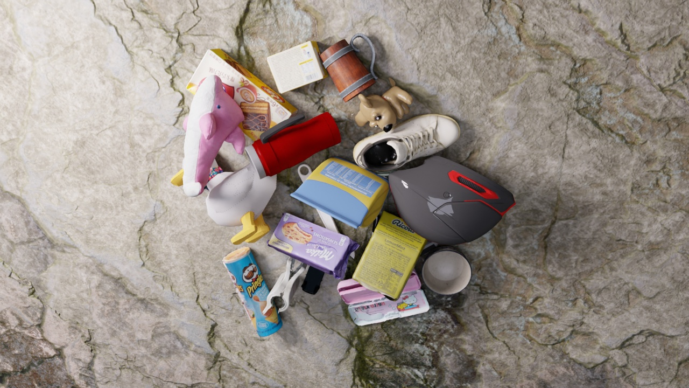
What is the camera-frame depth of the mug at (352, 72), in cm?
106.0
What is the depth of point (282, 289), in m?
1.169
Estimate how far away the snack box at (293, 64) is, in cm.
108.0
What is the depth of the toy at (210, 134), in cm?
106.7
